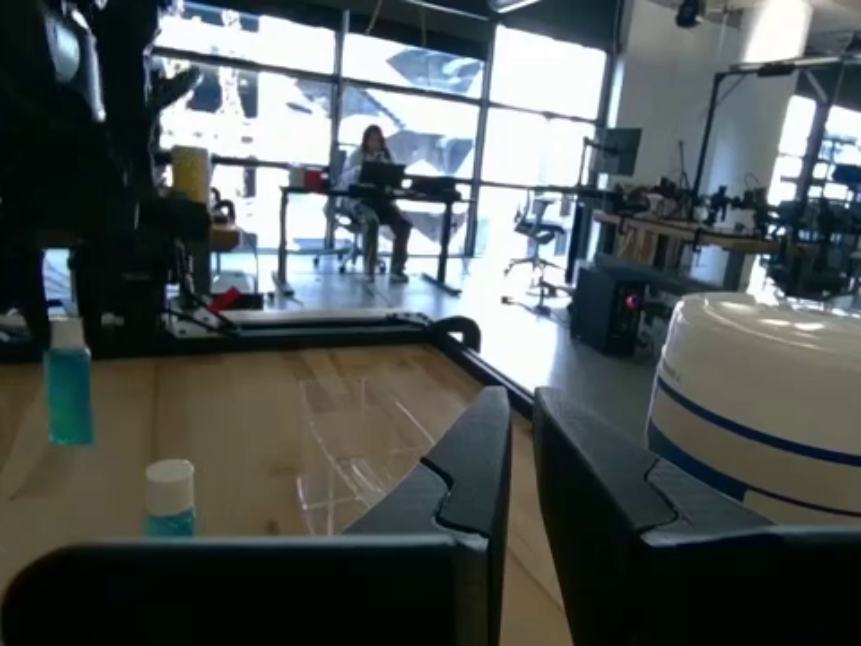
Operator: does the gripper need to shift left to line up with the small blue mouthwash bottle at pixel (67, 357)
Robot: yes
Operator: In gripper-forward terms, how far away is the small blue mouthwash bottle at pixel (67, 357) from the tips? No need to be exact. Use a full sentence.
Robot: Along the gripper's pointing direction, the small blue mouthwash bottle at pixel (67, 357) lies ahead of the fingertips by 26 centimeters.
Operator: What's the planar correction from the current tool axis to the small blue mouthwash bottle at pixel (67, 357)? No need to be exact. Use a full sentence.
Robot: The alignment correction needed for the small blue mouthwash bottle at pixel (67, 357) in the tool frame is 29 centimeters left and 11 centimeters down.
